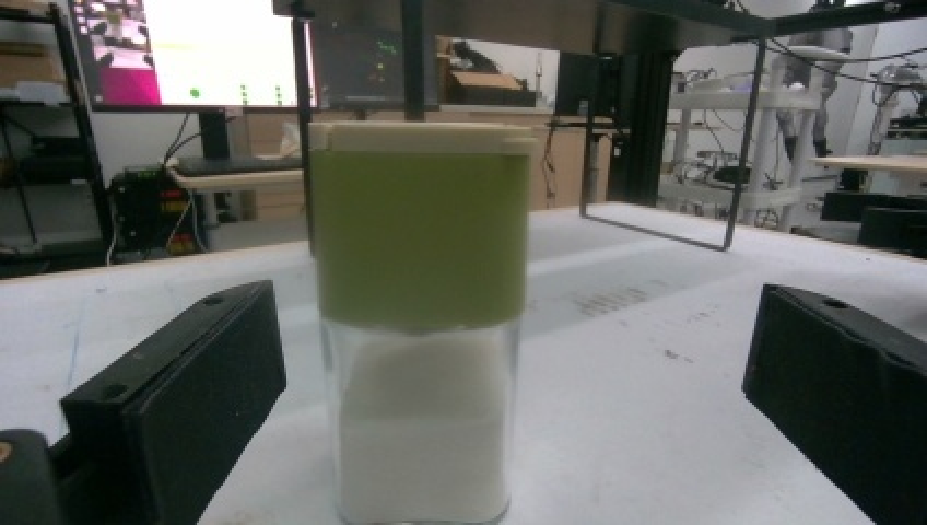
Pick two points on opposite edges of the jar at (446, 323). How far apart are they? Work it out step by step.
Physical size ≈ 5.4 cm
Edge pixels: (322, 323), (517, 323)
Size in pixels = 517 − 322 = 195 px
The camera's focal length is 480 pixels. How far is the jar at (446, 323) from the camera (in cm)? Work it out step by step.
Depth = focal length × physical size ÷ size in pixels = 480 × 5.4 ÷ 195 = 13.3 cm
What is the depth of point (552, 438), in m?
0.203
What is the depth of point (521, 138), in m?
0.118
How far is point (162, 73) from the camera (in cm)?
127.7
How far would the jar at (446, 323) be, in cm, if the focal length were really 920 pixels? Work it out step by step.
Depth = focal length × physical size ÷ size in pixels = 920 × 5.4 ÷ 195 = 25.5 cm
